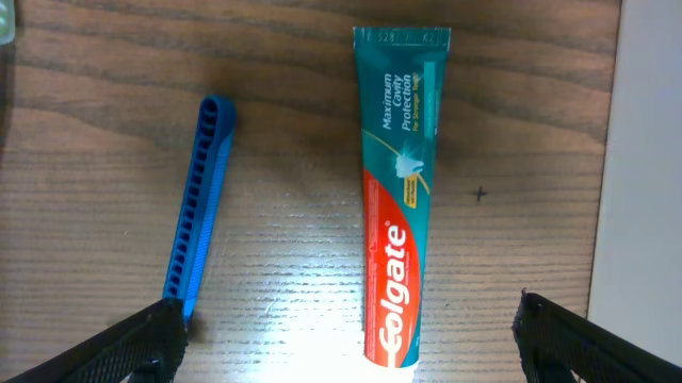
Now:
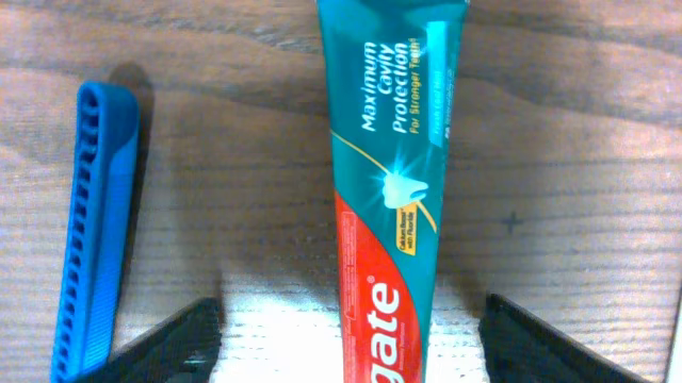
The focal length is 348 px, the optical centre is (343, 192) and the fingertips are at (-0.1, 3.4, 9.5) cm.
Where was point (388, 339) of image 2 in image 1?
[398, 263]
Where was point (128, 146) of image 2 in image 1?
[228, 137]
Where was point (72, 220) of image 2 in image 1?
[188, 187]
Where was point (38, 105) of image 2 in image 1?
[164, 111]
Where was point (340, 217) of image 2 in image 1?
[367, 184]
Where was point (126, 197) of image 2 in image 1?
[223, 172]
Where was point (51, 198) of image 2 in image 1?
[167, 174]
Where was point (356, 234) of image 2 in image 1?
[378, 194]
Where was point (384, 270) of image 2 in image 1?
[396, 217]
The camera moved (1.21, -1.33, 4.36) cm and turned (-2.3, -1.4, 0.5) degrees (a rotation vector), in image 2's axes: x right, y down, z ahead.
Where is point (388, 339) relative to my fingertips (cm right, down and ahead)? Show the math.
Same point in image 1: (398, 263)
Lens distortion: small
Without the rotation = (398, 263) rotated by (2.3, 1.4, -0.5) degrees = (407, 248)
Disparity in y = 248 - 339 = -91 px
Pixels from centre = 248 - 192 = 56 px
Depth = (focal length · move down - pixels from centre · move ahead) / disparity = (348 · (-1.33) - 56 · 4.36) / (-91) = (-462.84 - 244.16) / (-91) = -707 / (-91) = 7.8 cm
Right of the camera = (x - centre x) · depth / focal length = (388 - 343) · 7.8 / 348 = 1.0 cm
Down from the camera = (y - centre y) · depth / focal length = (339 - 192) · 7.8 / 348 = 3.3 cm
From the fingertips = (right, down, depth) - fingertips = (1.0, 3.3, 7.8) - (-0.1, 3.4, 9.5) = (1.1, -0.1, -1.7) cm
Would the fingertips close on that exact spot? yes
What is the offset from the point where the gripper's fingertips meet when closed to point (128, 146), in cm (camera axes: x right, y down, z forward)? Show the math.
Same point in image 1: (228, 137)
Lens distortion: small
Without the rotation = (228, 137) rotated by (2.3, 1.4, -0.5) degrees = (236, 124)
Disparity in x = 236 - 128 = 108 px
Pixels from centre = 236 - 343 = -107 px
Depth = (focal length · move right - pixels from centre · move ahead) / disparity = (348 · 1.21 - (-107) · 4.36) / 108 = (421.08 - (-466.52)) / 108 = 887.6 / 108 = 8.2 cm
Right of the camera = (x - centre x) · depth / focal length = (128 - 343) · 8.2 / 348 = -5.1 cm
Down from the camera = (y - centre y) · depth / focal length = (146 - 192) · 8.2 / 348 = -1.1 cm
From the fingertips = (right, down, depth) - fingertips = (-5.1, -1.1, 8.2) - (-0.1, 3.4, 9.5) = (-5.0, -4.5, -1.3) cm
Would the fingertips close on that exact spot? no
